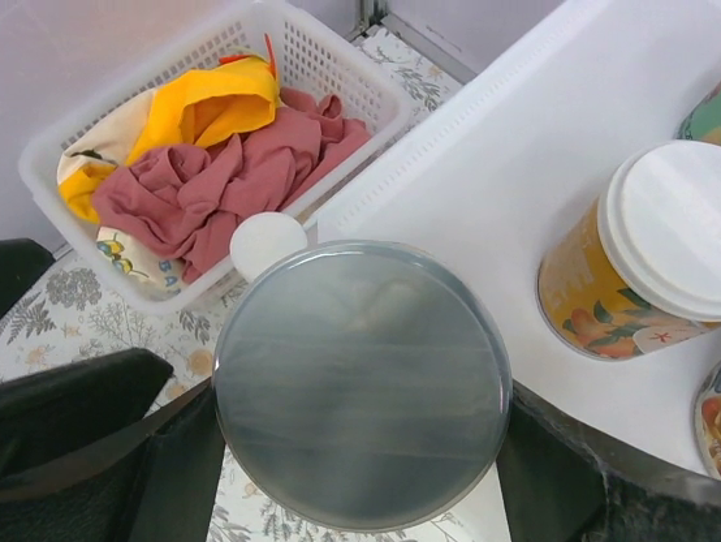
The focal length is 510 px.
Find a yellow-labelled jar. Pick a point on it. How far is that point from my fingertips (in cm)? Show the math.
Where the fingertips would meet: at (360, 382), depth: about 14.9 cm
Yellow-labelled jar: at (668, 259), depth: about 16.1 cm
Forward = object depth - fingertip depth = 16.1 - 14.9 = 1.2 cm
Right of the fingertips: about 9.8 cm
Down from the fingertips: about -3.7 cm
Straight-line distance = sqrt(forward^2 + right^2 + down^2) = sqrt(1.2^2 + 9.8^2 + (-3.7)^2) = 10.5 cm
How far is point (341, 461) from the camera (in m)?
0.124
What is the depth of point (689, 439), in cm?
21.5
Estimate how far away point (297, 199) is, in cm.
48.4
